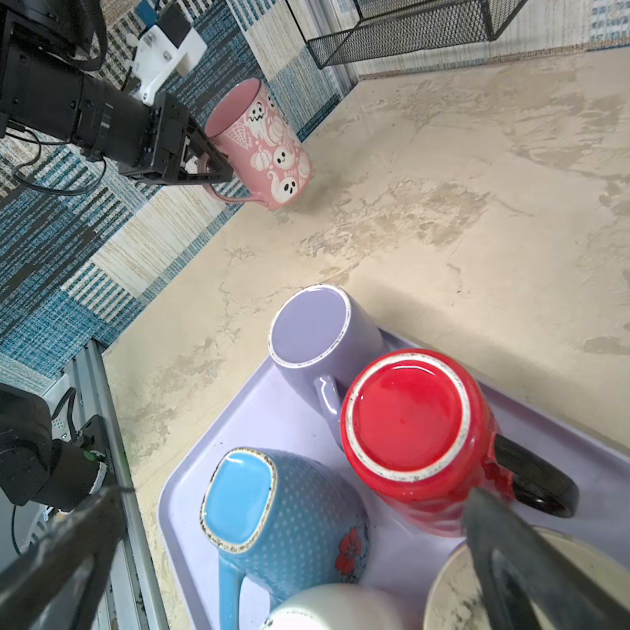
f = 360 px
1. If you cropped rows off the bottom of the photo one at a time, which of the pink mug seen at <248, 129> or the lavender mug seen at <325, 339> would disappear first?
the lavender mug
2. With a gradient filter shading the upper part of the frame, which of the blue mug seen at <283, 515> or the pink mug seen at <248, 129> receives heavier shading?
the pink mug
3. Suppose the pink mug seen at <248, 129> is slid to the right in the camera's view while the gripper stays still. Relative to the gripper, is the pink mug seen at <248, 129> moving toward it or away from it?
toward it
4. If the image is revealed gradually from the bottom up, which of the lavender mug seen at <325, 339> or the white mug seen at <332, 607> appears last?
the lavender mug
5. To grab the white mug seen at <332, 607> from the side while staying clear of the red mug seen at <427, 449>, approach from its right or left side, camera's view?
left
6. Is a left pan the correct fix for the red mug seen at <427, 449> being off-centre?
no
